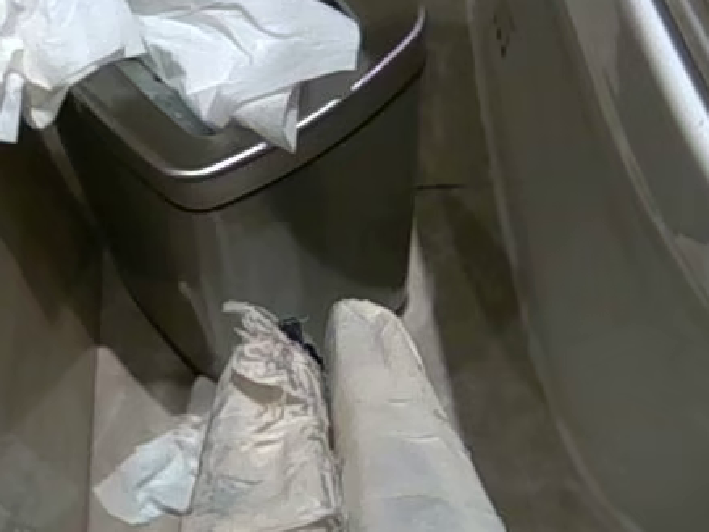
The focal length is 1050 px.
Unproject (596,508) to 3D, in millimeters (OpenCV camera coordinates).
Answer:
(171, 175, 763)

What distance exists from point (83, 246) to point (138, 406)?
0.429ft

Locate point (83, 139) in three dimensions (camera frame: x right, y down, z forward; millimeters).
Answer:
(-150, -69, 578)

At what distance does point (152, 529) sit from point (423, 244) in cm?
32.2

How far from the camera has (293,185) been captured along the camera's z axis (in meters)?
0.561

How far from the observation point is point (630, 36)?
422mm

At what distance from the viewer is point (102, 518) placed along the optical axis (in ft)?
2.457

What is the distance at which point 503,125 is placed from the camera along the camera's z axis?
2.870ft

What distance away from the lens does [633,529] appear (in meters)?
0.742

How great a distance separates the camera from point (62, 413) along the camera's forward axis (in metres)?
0.710

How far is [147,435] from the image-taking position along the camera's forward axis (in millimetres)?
786

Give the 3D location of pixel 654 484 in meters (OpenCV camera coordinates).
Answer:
(0.191, 0.142, 0.692)

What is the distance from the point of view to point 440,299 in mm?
858

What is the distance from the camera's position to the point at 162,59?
0.583m

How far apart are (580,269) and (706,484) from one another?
0.154 metres
